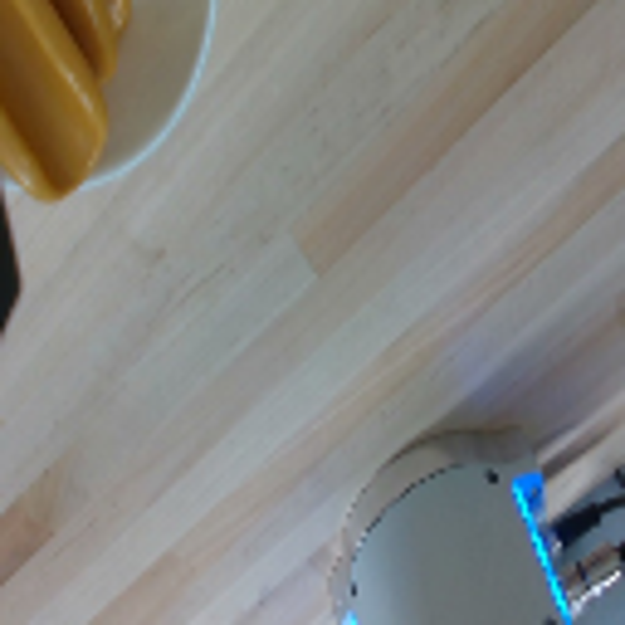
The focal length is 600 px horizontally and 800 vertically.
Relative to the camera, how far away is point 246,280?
32.0cm

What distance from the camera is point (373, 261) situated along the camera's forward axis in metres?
0.336

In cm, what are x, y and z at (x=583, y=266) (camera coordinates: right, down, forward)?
(17.1, -2.1, 38.4)

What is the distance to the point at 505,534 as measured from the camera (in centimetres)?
41.9

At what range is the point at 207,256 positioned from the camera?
0.304 meters

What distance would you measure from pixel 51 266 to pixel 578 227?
0.962ft

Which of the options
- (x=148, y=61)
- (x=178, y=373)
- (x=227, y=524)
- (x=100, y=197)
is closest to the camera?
(x=148, y=61)

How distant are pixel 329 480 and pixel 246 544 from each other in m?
0.074

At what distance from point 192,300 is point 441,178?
5.48 inches

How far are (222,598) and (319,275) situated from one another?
25.2 cm

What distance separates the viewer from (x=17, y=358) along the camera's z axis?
307 mm

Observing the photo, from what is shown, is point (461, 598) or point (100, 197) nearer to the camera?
point (100, 197)

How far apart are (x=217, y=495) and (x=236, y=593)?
106mm

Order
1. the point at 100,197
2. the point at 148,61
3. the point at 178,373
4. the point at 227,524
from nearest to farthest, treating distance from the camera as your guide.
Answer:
1. the point at 148,61
2. the point at 100,197
3. the point at 178,373
4. the point at 227,524

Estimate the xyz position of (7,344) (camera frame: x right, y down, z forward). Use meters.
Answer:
(-0.151, 0.012, 0.301)

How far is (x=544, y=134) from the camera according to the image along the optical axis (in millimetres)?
319

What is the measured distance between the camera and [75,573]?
0.414 metres

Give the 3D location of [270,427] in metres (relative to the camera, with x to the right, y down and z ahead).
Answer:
(-0.027, 0.056, 0.389)

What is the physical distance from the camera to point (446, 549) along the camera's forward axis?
0.416 meters

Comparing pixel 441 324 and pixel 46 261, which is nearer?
pixel 46 261

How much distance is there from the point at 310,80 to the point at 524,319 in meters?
0.208

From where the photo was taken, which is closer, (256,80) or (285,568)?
(256,80)

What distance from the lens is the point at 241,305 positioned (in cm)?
32.8
